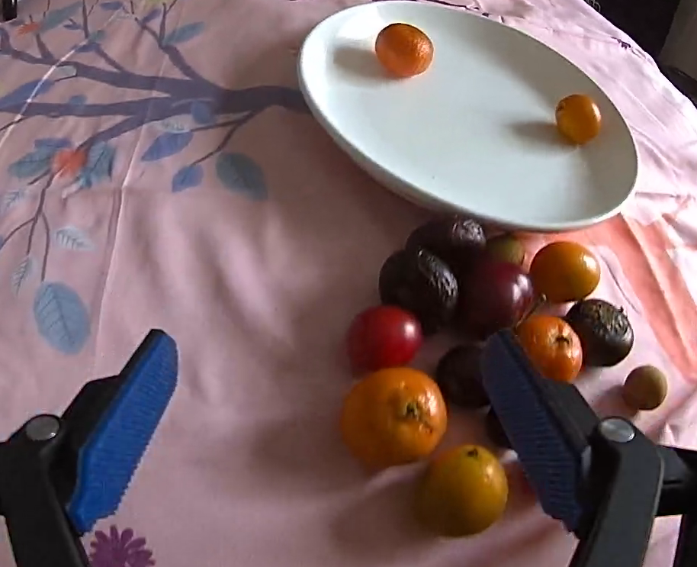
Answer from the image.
The point at column 154, row 111 has a depth from the camera of 275 millimeters.
The point at column 527, row 446 has a depth from the camera of 91 millimeters.
The estimated distance from the point at column 274, row 384 to the point at column 544, row 63 is 346 millimeters.
